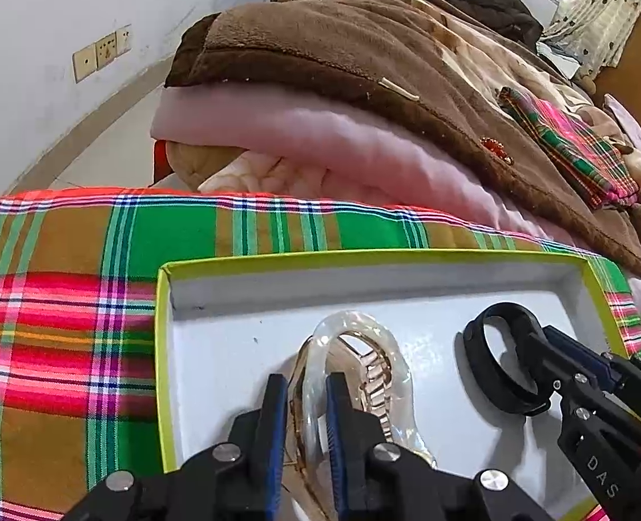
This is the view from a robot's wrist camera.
**Which would the camera see as farther away: the surface at (398, 123) or the surface at (565, 395)? Tell me briefly.**
Farther: the surface at (398, 123)

**The surface at (493, 191) or the surface at (29, 289), which one's closer? Tell me briefly.**
the surface at (29, 289)

**How far back is the surface at (465, 88) relative to the surface at (454, 129), as seen by the camera? Tell me briefly.**
The surface at (465, 88) is 127mm farther back.

**How far into the scene is the surface at (414, 161), counting from the camera? Tell me briefly.**
Around 306mm.

**Can you estimate how far the surface at (565, 395) is from the surface at (493, 191)? Tell me briefly.**
My estimate is 256mm.

**Q: distance between the surface at (414, 161) and the surface at (465, 88)? Tell me briefly.**
Close to 249mm.

**what's the real distance the surface at (398, 123) to the surface at (454, 129)
Tell me briefly.**
That's roughly 64mm.

